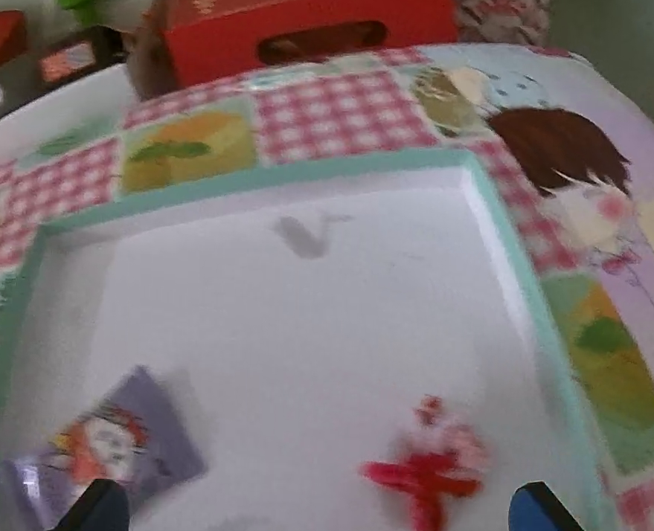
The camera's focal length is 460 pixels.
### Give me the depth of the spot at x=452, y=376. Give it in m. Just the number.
0.209

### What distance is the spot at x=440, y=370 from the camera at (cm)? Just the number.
21.1

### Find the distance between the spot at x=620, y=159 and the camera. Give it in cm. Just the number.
29.0

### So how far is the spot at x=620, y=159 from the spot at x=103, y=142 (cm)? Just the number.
43.1

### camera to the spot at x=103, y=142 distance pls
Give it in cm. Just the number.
37.7

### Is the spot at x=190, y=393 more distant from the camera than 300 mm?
nope

